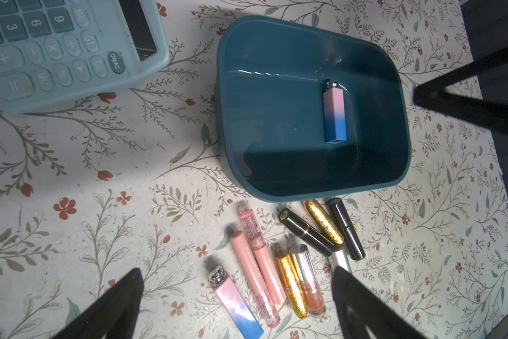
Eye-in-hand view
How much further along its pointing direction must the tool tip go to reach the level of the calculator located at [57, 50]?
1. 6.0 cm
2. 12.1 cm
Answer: 2
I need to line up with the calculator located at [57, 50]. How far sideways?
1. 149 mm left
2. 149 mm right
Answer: 1
